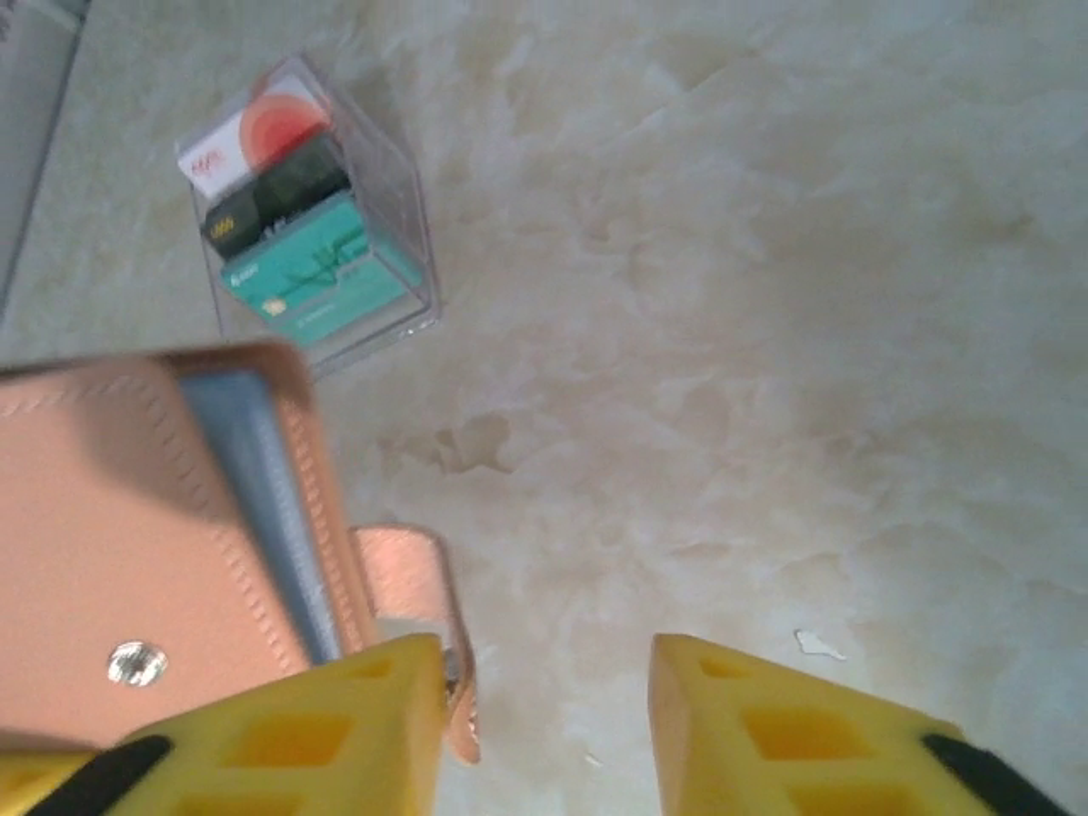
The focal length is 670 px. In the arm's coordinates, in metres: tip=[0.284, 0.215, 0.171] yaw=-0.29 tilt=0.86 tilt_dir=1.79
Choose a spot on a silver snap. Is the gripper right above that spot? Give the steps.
Silver snap: pixel (138, 663)
Where the gripper would land: (778, 628)
Gap right in the picture ~ -0.070 m
Gap up in the picture ~ -0.001 m
Picture right, in the arm's axes = (cos(yaw), sin(yaw)) = (cos(-0.29), sin(-0.29)) = (0.958, -0.286)
Picture up, in the arm's axes = (-sin(yaw), cos(yaw)) = (0.286, 0.958)
Move = gap right * picture right + gap up * picture up = -0.070 * (0.958, -0.286) + (-0.001) * (0.286, 0.958) = (-0.067, 0.019) m
New position = tip + move = (0.284, 0.215) + (-0.067, 0.019) = (0.217, 0.234) m
Distance to move = sqrt((-0.067)**2 + 0.019**2) = 0.070 m
Lined up (within 0.02 m)? 0.070 >= 0.02, so no
